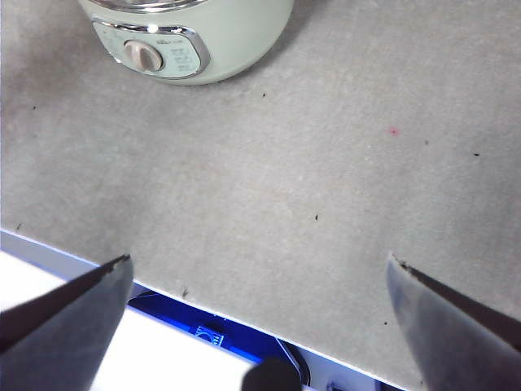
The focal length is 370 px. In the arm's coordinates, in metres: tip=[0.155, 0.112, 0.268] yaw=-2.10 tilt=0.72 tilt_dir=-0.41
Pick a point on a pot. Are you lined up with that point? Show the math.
Pot: pixel (188, 41)
Spot straight below the gripper: (290, 303)
Gap right in the picture: about -0.093 m
Gap up in the picture: about 0.241 m
Picture right, in the arm's axes = (cos(yaw), sin(yaw)) = (cos(-2.10), sin(-2.10)) = (-0.505, -0.863)
Picture up, in the arm's axes = (-sin(yaw), cos(yaw)) = (0.863, -0.505)
Move = gap right * picture right + gap up * picture up = -0.093 * (-0.505, -0.863) + 0.241 * (0.863, -0.505) = (0.255, -0.041) m
New position = tip + move = (0.155, 0.112) + (0.255, -0.041) = (0.410, 0.071) m
Length of the move = sqrt(0.255^2 + (-0.041)^2) = 0.258 m
Lined up (within 0.02 m)? 0.258 >= 0.02, so no
